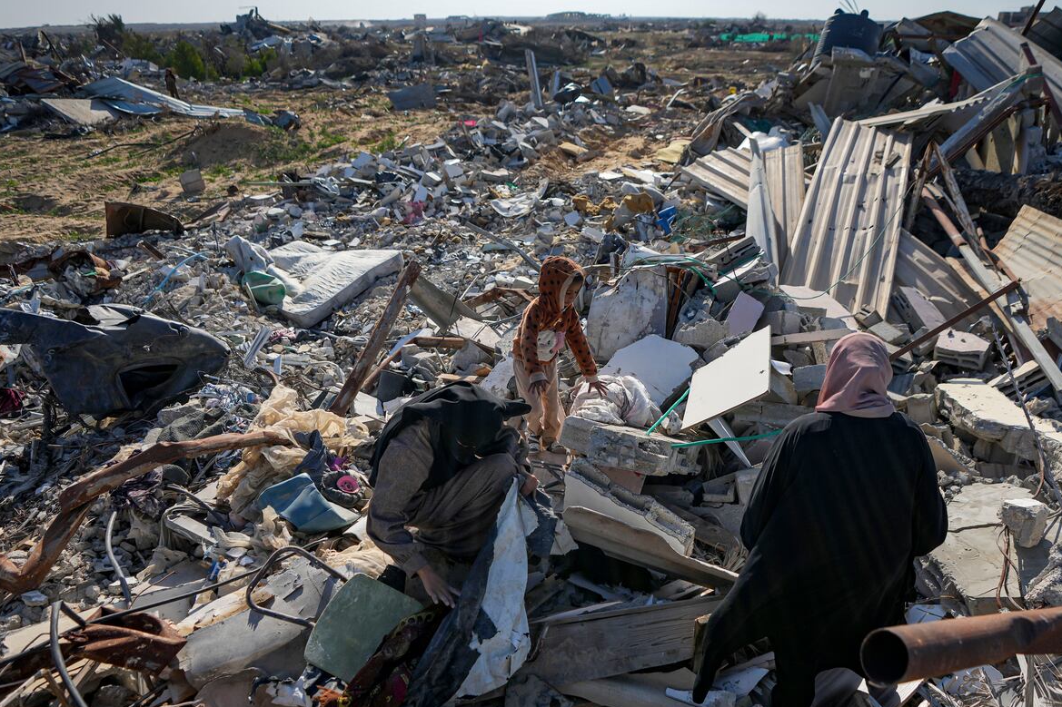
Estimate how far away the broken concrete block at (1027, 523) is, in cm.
342.8
